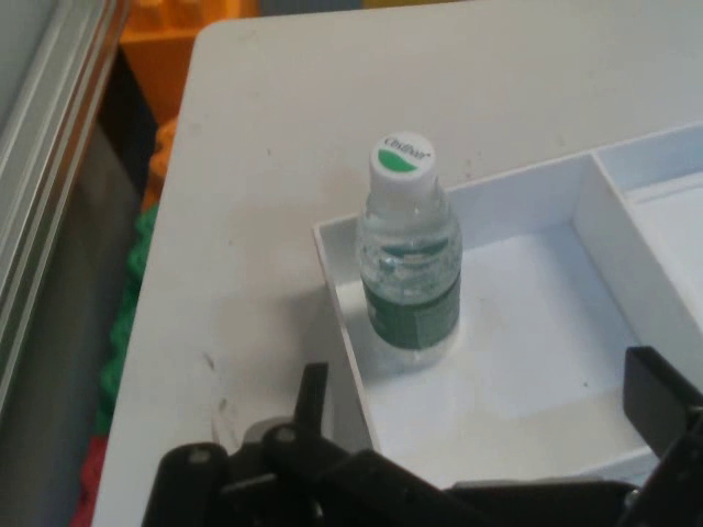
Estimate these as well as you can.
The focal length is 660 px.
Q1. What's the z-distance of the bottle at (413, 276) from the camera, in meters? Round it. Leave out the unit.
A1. 0.36

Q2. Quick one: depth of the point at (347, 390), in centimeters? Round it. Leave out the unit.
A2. 45

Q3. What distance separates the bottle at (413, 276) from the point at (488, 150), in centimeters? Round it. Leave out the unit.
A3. 24

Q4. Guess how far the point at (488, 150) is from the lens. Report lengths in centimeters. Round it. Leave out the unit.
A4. 56

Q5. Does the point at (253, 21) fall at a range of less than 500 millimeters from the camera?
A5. No.

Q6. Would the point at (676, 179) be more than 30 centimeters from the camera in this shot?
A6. Yes.

